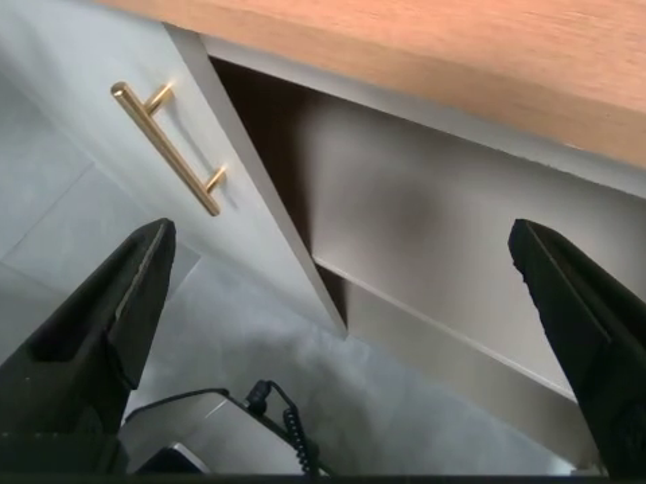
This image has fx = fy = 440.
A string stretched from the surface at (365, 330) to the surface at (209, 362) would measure 34 cm.
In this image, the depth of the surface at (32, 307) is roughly 76 cm.
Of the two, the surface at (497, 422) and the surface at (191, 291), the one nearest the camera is the surface at (497, 422).
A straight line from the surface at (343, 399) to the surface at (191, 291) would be 44 cm long.
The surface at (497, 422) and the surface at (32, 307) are 85 cm apart.
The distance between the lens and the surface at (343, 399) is 86 cm.
